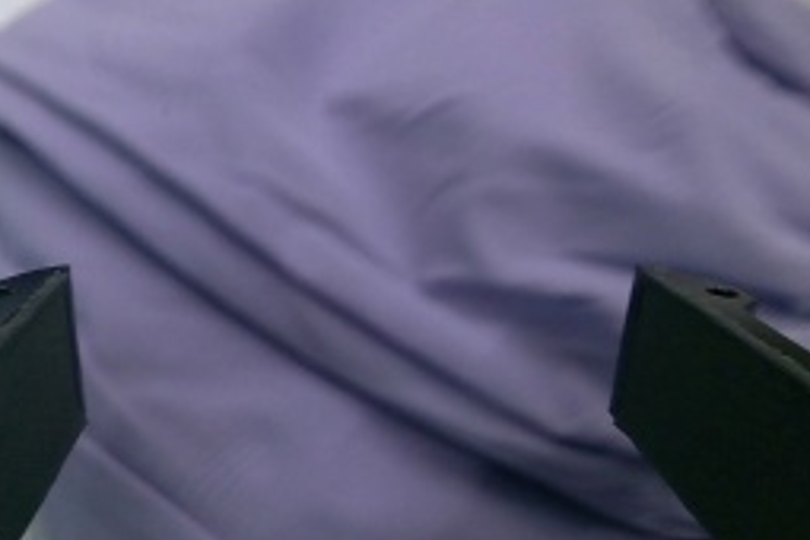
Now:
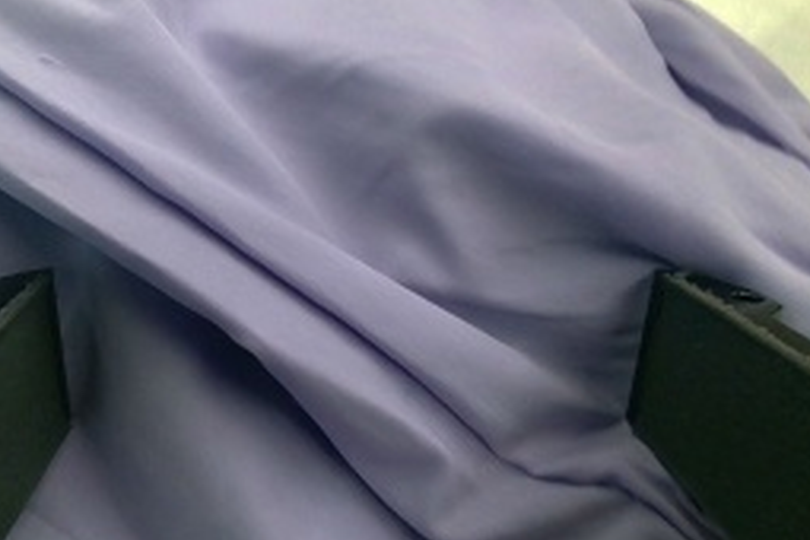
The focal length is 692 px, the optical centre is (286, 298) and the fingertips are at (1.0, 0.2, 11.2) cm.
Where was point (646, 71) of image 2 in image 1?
[696, 55]
